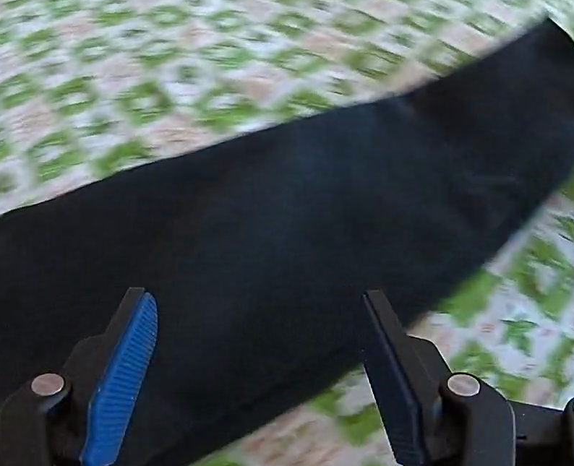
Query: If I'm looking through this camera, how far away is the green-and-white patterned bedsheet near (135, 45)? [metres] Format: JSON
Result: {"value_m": 0.348}
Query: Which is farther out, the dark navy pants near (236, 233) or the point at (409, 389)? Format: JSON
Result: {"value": "dark navy pants near (236, 233)"}
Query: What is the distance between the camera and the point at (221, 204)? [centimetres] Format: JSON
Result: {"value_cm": 23.9}
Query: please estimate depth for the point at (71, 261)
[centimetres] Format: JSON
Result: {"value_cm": 21.2}
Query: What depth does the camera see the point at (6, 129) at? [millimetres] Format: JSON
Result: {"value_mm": 285}
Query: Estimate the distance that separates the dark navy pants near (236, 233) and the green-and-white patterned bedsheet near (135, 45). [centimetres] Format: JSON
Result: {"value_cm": 22.5}
